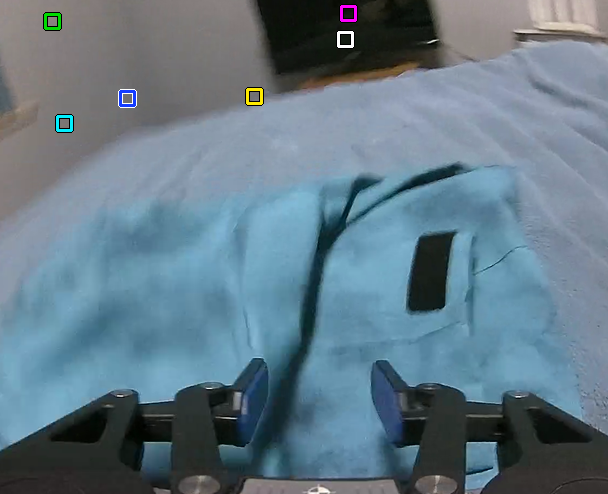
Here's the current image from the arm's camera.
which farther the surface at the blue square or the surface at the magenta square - the surface at the blue square
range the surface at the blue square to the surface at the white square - 4.6 ft
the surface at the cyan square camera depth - 6.1 ft
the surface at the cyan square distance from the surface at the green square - 2.0 ft
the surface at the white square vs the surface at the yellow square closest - the surface at the white square
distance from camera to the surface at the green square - 5.5 ft
